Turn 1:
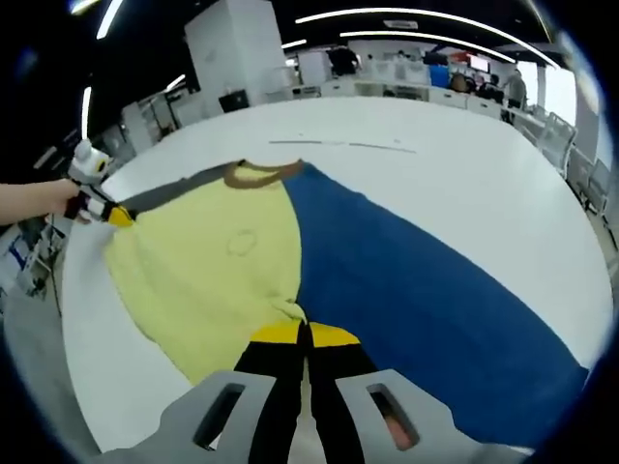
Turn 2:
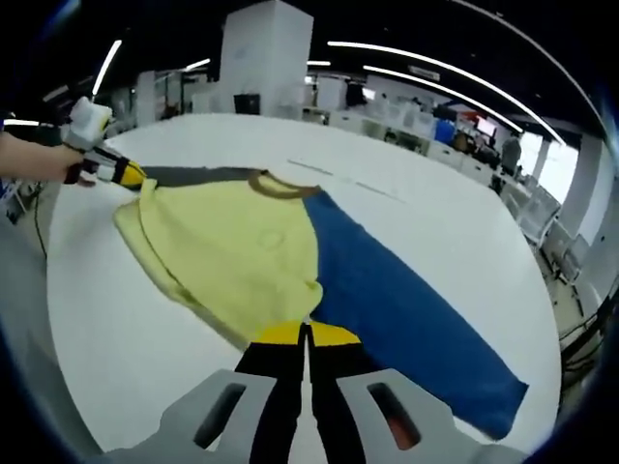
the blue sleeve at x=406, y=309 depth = 7 inches
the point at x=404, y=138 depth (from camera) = 143 inches
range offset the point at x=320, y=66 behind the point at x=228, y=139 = 161 inches
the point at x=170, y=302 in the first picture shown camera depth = 6 inches
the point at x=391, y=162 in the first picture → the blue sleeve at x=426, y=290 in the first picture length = 8 inches
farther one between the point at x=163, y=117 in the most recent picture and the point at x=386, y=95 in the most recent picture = The point at x=386, y=95 in the most recent picture
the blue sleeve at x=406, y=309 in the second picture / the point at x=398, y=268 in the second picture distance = 2 inches
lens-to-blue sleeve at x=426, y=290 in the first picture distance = 5 inches
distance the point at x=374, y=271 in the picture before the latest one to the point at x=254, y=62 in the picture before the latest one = 123 inches
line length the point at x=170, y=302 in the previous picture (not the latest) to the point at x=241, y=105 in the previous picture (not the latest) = 109 inches
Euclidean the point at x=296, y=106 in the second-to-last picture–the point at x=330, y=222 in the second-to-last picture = 29 inches
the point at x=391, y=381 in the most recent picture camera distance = 2 inches
